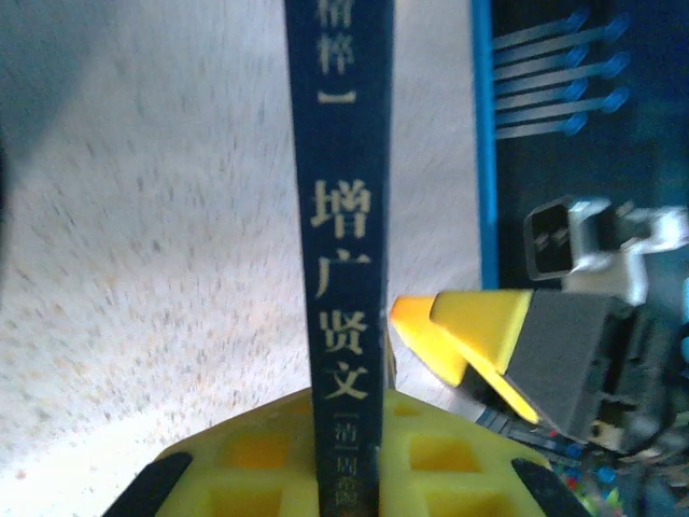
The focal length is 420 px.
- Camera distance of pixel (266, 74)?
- 25.6 cm
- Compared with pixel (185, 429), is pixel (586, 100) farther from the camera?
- yes
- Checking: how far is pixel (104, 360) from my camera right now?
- 19.4 cm
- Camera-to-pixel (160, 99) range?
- 20.8 cm
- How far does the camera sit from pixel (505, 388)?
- 17.0 cm
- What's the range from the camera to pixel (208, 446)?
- 6.6 cm
